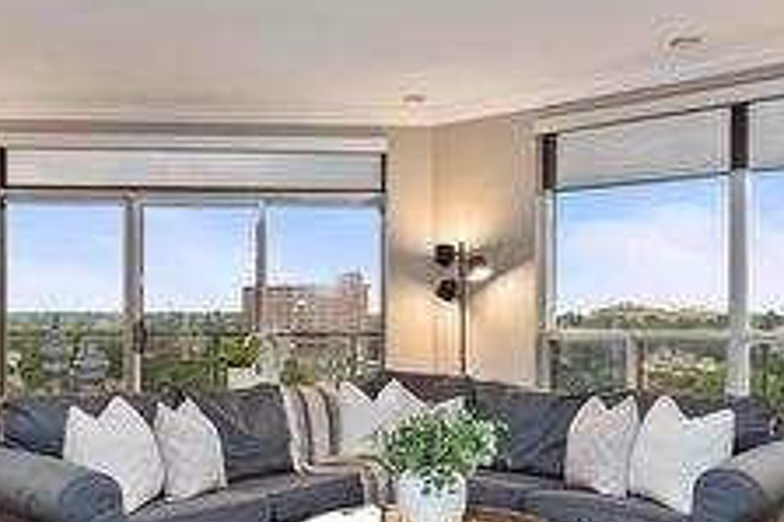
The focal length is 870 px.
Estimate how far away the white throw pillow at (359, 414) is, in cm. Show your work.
Edge pixels: (352, 383), (358, 456)
Physical size ≈ 37.7 cm
Apparent size = sqrt((358 - 352)^2 + (456 - 383)^2) = 73 px
Distance from the camera = focal length * physical size / apparent size = 870 * 37.7 / 73 = 449.3 cm
